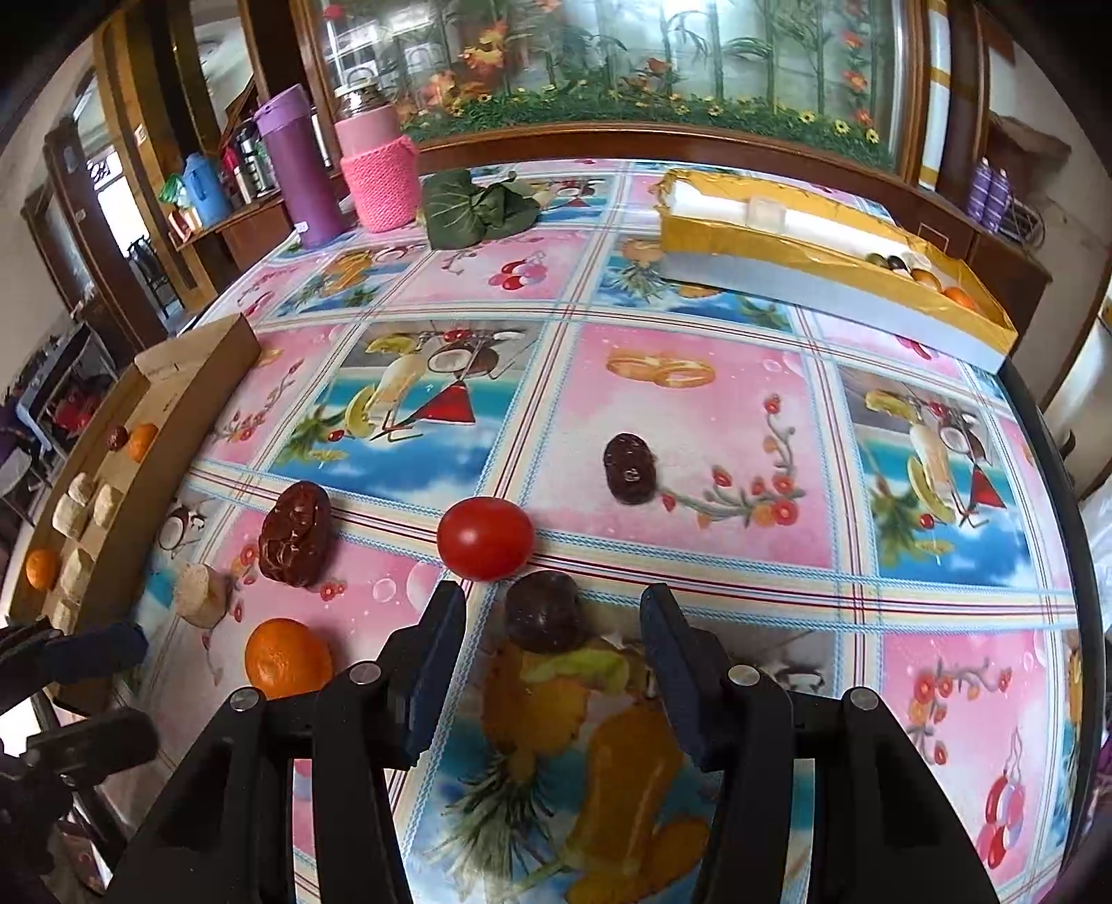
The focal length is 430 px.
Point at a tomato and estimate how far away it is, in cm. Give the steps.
Location: (484, 536)
Opposite edges: (436, 539), (535, 539)
Span in pixels = 535 - 436 = 99 px
Actual span: about 3.2 cm
Depth = focal length * actual span / span in pixels = 430 * 3.2 / 99 = 13.9 cm
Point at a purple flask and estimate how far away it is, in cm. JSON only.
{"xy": [299, 167], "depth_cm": 33.0}
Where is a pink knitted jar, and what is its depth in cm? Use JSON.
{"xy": [376, 173], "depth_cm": 32.8}
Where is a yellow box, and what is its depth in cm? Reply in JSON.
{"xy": [835, 264], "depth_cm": 18.7}
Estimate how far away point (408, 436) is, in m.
0.193
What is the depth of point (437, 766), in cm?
10.9
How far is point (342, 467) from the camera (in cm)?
18.7
